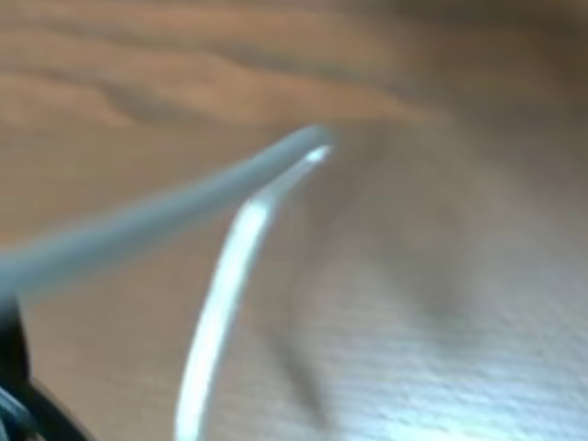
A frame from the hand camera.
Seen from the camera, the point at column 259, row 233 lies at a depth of 209 millimetres.
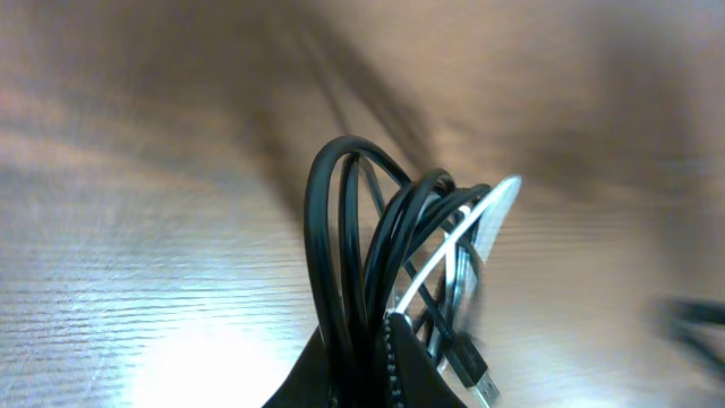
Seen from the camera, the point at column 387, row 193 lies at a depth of 216 millimetres.
